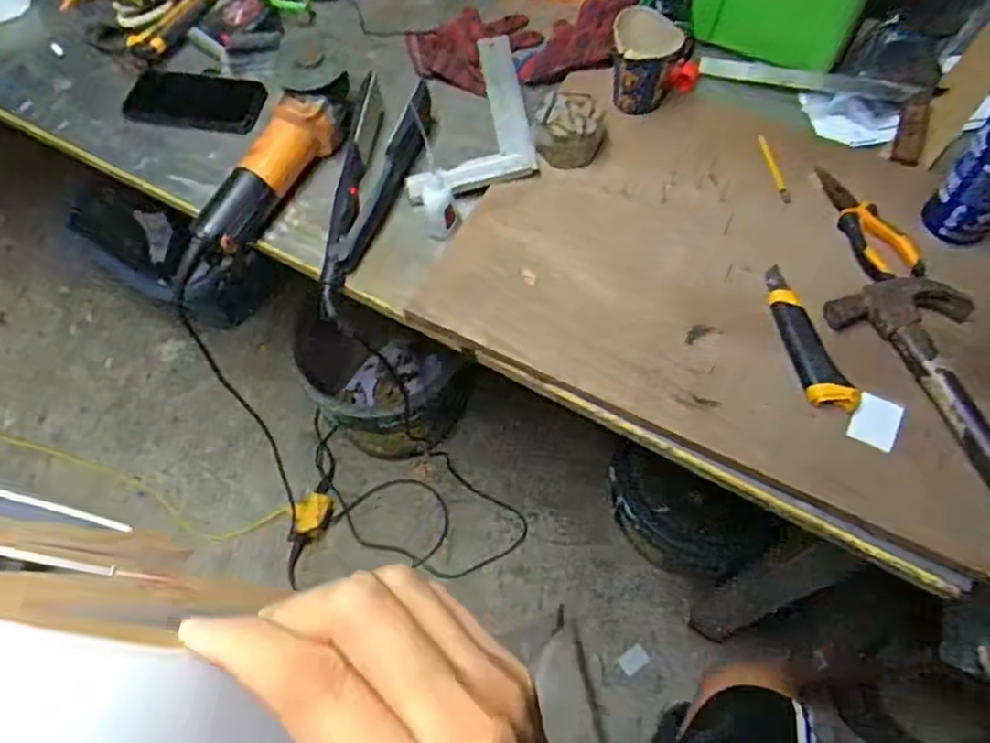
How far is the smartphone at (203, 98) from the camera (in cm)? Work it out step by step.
Edges: (128, 94), (262, 109)
Physical size across the line of sight: about 17.4 cm
Size in pixels = sqrt((262 - 128)^2 + (109 - 94)^2) = 135 px
Focal length: about 710 px
Depth = focal length * physical size / size in pixels = 710 * 17.4 / 135 = 91.5 cm
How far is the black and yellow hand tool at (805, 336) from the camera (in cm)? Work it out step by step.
Edges: (765, 273), (854, 410)
Physical size across the line of sight: about 15.7 cm
Size in pixels = sqrt((854 - 765)^2 + (410 - 273)^2) = 163 px
Depth = focal length * physical size / size in pixels = 710 * 15.7 / 163 = 68.4 cm
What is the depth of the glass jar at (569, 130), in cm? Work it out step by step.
Edges: (568, 91), (568, 169)
Physical size across the line of sight: about 8.7 cm
Size in pixels = 169 - 91 = 78 px
Depth = focal length * physical size / size in pixels = 710 * 8.7 / 78 = 79.2 cm
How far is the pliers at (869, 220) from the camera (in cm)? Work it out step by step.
Edges: (813, 169), (925, 274)
Physical size across the line of sight: about 16.0 cm
Size in pixels = sqrt((925 - 813)^2 + (274 - 169)^2) = 154 px
Depth = focal length * physical size / size in pixels = 710 * 16.0 / 154 = 73.8 cm
